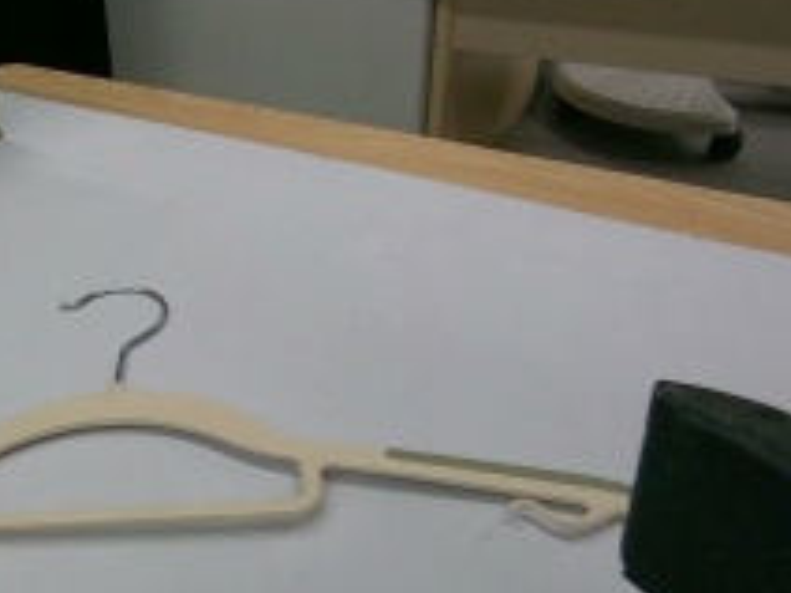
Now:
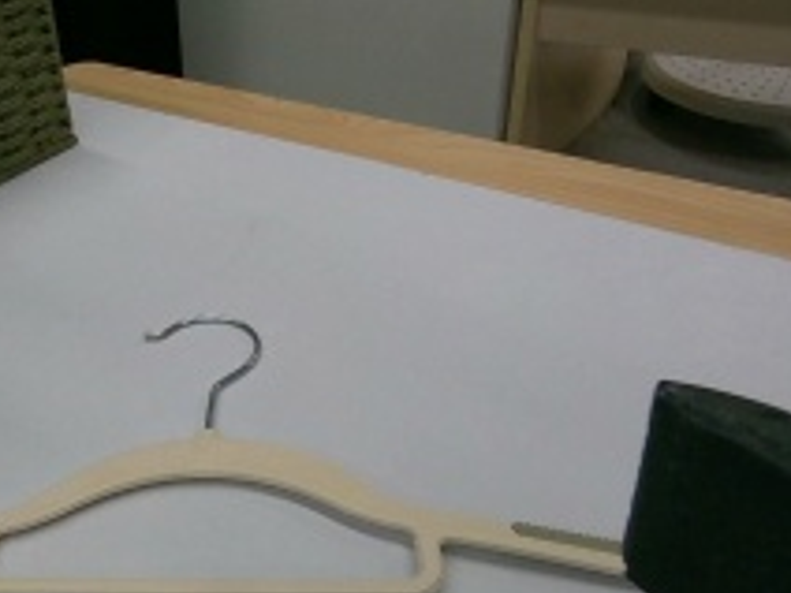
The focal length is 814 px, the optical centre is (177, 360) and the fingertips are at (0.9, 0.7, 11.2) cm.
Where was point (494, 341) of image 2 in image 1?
[382, 300]
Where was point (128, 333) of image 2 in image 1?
[45, 304]
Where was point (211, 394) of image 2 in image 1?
[121, 354]
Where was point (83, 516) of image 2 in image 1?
out of view
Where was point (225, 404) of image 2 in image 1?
[133, 362]
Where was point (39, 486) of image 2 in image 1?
out of view
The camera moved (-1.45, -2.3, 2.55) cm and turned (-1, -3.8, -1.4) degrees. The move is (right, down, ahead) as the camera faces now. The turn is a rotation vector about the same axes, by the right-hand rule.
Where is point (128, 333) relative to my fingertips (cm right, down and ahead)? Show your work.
Match in image 1: (45, 304)
Lens distortion: small
Without the rotation = (45, 304) rotated by (1, 3.8, 1.4) degrees = (101, 288)
Disparity in y = 288 - 333 = -45 px
Pixels from centre = 288 - 360 = -72 px
Depth = (focal length * move down - pixels from centre * move ahead) / disparity = (814 * (-2.3) - (-72) * 2.55) / (-45) = (-1872.2 - (-183.6)) / (-45) = -1688.6 / (-45) = 37.5 cm
Right of the camera = (x - centre x) * depth / focal length = (128 - 177) * 37.5 / 814 = -2.3 cm
Down from the camera = (y - centre y) * depth / focal length = (333 - 360) * 37.5 / 814 = -1.2 cm
Offset = (right, down, depth) - fingertips = (-2.3, -1.2, 37.5) - (0.9, 0.7, 11.2) = (-3.2, -1.9, 26.3) cm
Between the fingers? no
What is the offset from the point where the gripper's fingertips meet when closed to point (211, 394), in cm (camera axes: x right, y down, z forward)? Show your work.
Match in image 1: (121, 354)
Lens distortion: small
Without the rotation = (121, 354) rotated by (1, 3.8, 1.4) degrees = (175, 339)
Disparity in y = 339 - 394 = -55 px
Pixels from centre = 339 - 360 = -21 px
Depth = (focal length * move down - pixels from centre * move ahead) / disparity = (814 * (-2.3) - (-21) * 2.55) / (-55) = (-1872.2 - (-53.55)) / (-55) = -1818.65 / (-55) = 33.1 cm
Right of the camera = (x - centre x) * depth / focal length = (211 - 177) * 33.1 / 814 = 1.4 cm
Down from the camera = (y - centre y) * depth / focal length = (394 - 360) * 33.1 / 814 = 1.4 cm
Offset = (right, down, depth) - fingertips = (1.4, 1.4, 33.1) - (0.9, 0.7, 11.2) = (0.5, 0.7, 21.9) cm
Between the fingers? no
